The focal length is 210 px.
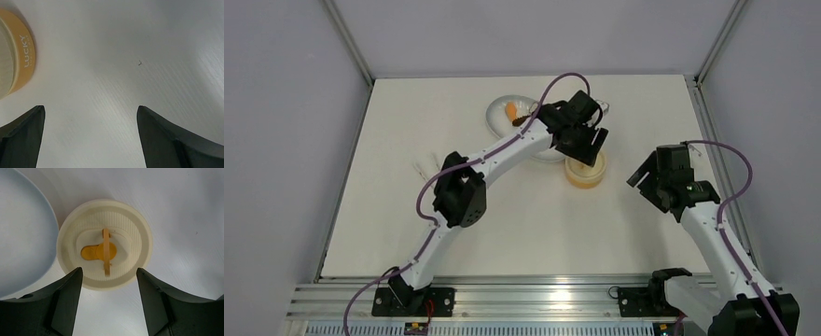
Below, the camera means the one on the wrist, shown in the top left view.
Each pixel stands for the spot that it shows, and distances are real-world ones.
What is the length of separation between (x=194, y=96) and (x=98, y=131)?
0.121 m

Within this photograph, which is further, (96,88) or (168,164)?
(96,88)

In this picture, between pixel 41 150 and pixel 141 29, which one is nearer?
pixel 141 29

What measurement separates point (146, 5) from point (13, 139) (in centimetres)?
18.4

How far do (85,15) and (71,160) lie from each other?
0.197 metres

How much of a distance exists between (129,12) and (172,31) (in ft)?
0.156

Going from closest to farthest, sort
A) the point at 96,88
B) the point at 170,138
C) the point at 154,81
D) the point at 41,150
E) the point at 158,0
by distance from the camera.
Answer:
the point at 170,138 < the point at 158,0 < the point at 154,81 < the point at 96,88 < the point at 41,150

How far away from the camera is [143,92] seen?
245 mm

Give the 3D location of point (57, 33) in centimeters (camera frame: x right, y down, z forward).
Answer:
(-6.7, -6.1, 25.3)

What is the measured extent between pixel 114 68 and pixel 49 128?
0.130 metres

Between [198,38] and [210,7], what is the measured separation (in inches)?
1.15

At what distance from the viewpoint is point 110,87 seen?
0.831 feet

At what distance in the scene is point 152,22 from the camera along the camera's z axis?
222mm

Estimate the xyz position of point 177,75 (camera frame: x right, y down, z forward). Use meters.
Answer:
(0.068, -0.009, 0.230)

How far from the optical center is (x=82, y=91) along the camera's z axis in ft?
0.867

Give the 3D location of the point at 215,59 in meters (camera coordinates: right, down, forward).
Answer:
(0.101, -0.024, 0.217)

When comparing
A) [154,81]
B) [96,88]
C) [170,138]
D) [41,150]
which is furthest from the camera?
[41,150]

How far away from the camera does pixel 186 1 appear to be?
21.0 cm

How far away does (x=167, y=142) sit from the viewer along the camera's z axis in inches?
3.73

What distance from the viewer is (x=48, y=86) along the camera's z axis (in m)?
0.276

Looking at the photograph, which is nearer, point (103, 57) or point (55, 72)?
point (103, 57)

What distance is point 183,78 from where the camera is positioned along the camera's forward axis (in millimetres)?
229

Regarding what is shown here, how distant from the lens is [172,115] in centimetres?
24.3
